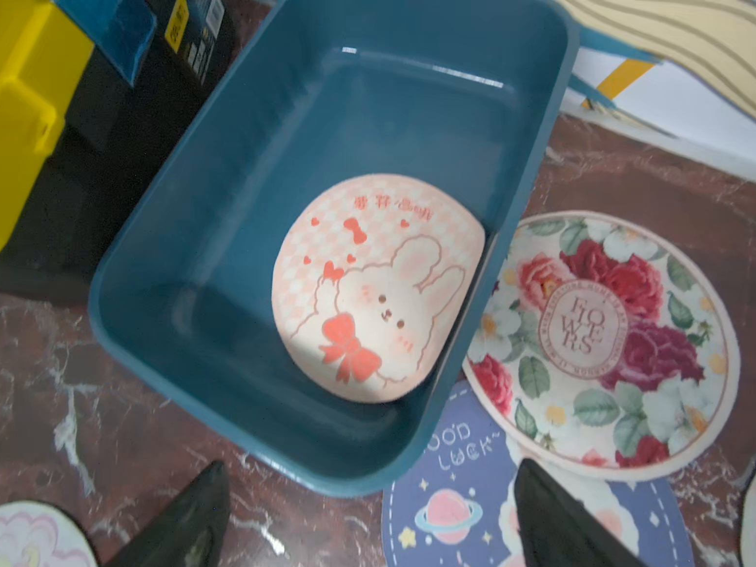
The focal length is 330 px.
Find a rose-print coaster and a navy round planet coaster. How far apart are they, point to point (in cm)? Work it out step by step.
Rose-print coaster: at (608, 339), depth ≈ 23.0 cm
Navy round planet coaster: at (457, 511), depth ≈ 21.4 cm
Gap across the image ≈ 15.0 cm
Depth gap = 23.0 - 21.4 = 1.6 cm
Straight-line distance = √(gap across the image² + depth gap²) = √(15.0² + 1.6²) = 15.1 cm
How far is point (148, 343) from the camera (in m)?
0.234
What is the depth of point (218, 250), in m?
0.299
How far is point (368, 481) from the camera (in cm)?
16.3
